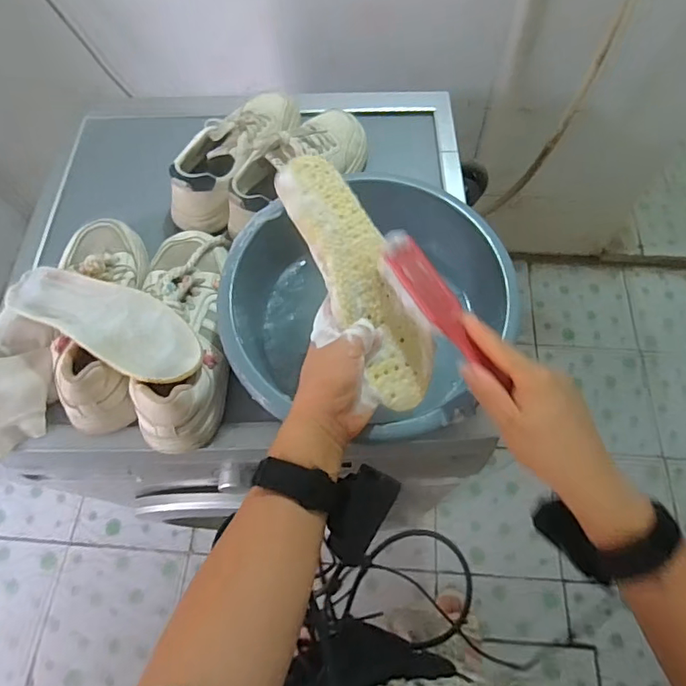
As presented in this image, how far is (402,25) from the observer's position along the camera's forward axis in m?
0.964

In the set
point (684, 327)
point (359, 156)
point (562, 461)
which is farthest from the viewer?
point (684, 327)

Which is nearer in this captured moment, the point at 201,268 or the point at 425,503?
the point at 201,268

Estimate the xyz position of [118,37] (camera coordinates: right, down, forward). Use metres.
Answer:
(-0.452, -0.619, 0.967)

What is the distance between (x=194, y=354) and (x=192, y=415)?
59 mm

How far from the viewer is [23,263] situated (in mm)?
659

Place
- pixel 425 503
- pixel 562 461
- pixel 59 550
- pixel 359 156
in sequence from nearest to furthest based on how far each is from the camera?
pixel 562 461, pixel 359 156, pixel 425 503, pixel 59 550

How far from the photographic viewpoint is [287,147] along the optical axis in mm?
605

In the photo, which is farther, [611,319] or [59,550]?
[611,319]

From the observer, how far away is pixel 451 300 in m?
0.418

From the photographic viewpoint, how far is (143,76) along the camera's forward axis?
1015 mm

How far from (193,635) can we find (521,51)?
1075 millimetres

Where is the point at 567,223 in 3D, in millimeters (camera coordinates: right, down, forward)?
(721, -389, 1557)

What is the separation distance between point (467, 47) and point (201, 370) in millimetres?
885

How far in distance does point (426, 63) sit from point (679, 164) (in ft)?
3.949

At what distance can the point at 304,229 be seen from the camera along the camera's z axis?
0.440 m

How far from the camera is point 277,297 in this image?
600mm

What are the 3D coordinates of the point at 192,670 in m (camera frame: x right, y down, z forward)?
(-0.088, 0.191, 0.330)

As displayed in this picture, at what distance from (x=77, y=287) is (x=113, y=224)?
0.351 ft

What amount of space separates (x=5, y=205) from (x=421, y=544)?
61.42 inches

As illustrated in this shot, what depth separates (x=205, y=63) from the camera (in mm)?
974

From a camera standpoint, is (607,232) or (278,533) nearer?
(278,533)

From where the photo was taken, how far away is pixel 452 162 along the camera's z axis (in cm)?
69.9
